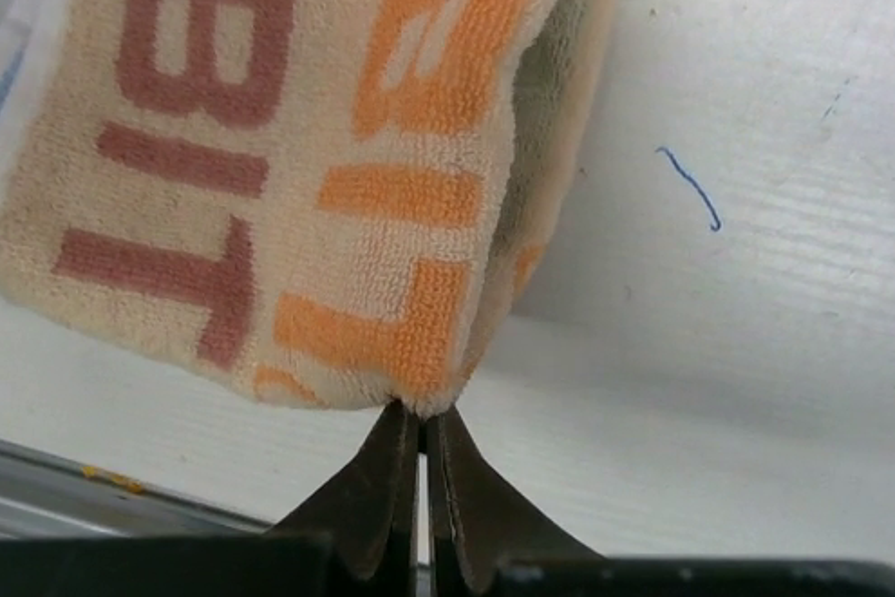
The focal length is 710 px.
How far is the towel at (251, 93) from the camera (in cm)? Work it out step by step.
True size: about 14.0 cm
Edge pixels: (1, 29), (571, 175)
Size in the image = sqrt((571 - 1)^2 + (175 - 29)^2) = 588 px
Distance from the camera = focal length * true size / size in the image = 710 * 14.0 / 588 = 16.9 cm
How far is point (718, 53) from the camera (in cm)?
14.9
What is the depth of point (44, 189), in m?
0.151
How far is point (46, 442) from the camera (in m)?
0.249
